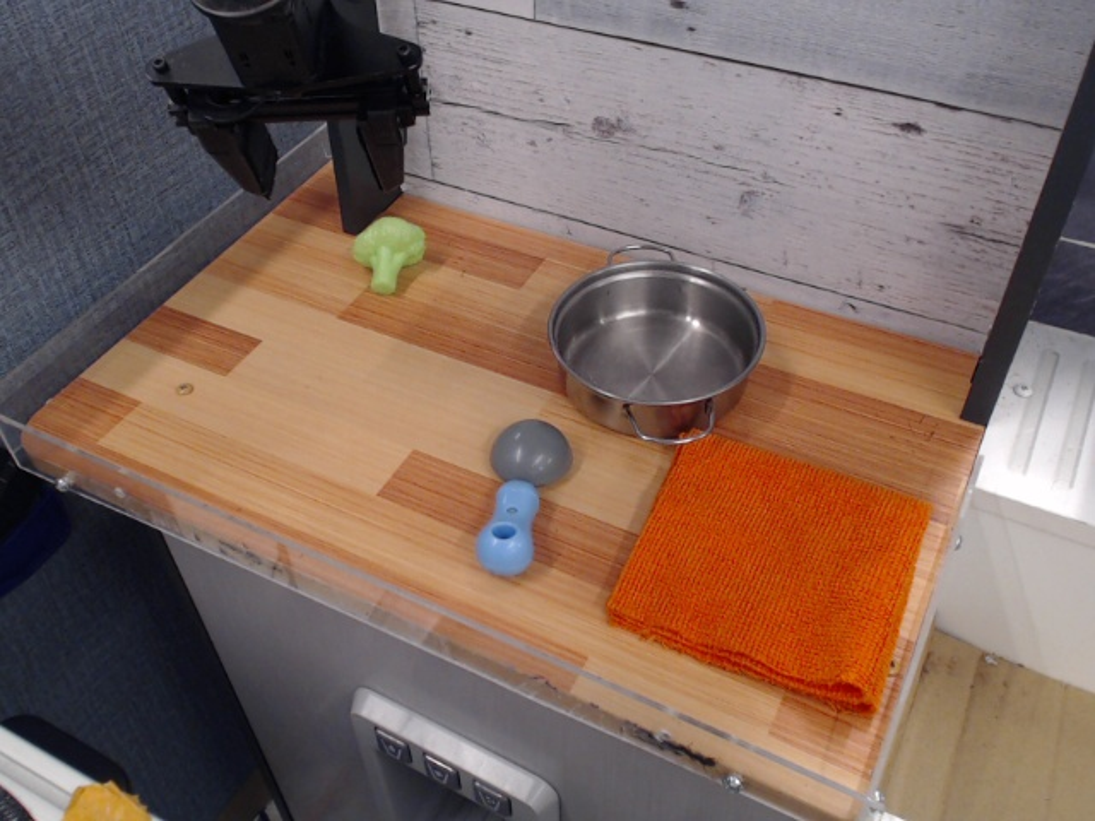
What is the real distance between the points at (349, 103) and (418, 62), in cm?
3.5
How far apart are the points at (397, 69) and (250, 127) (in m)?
0.079
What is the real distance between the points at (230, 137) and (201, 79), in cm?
2.5
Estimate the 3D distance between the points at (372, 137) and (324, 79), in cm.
3.0
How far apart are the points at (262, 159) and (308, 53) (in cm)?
7.9
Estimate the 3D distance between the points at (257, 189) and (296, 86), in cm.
6.9
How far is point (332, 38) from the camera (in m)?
0.386
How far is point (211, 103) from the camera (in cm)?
39.5
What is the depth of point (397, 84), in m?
0.396
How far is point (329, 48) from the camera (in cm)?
38.4
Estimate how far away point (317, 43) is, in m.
0.378
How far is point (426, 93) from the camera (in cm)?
39.8
